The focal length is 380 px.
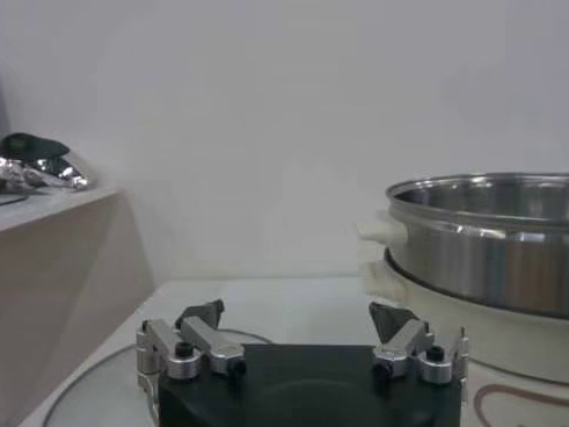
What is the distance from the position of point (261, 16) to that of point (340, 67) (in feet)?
0.575

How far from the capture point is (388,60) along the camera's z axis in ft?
2.283

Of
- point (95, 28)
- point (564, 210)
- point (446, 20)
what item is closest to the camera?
point (564, 210)

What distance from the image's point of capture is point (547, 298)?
269mm

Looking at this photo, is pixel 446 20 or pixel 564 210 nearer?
pixel 564 210

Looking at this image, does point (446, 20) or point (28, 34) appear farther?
point (28, 34)

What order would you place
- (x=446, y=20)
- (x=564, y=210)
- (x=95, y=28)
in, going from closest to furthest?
(x=564, y=210) → (x=446, y=20) → (x=95, y=28)

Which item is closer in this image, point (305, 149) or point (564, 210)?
point (564, 210)

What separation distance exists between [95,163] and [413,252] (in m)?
0.703

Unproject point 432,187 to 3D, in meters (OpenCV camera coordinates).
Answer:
(0.193, -0.034, 0.499)

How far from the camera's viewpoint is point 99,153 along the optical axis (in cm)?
80.1

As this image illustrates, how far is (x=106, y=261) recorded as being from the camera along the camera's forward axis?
2.758 ft

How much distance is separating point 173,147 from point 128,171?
0.113 metres

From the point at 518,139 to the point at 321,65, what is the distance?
1.248 feet

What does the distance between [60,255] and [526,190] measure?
903 mm

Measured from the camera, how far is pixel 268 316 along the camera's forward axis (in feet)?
1.982

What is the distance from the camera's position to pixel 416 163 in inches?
28.26

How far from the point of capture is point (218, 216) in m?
0.786

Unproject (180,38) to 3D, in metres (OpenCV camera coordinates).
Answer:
(-0.202, -0.336, 0.740)

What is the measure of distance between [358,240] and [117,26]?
635mm

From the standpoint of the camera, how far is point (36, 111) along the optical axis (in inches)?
31.69

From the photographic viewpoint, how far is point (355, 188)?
73.9 centimetres

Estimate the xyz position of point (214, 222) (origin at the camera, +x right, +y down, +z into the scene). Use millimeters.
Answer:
(-143, 18, 788)
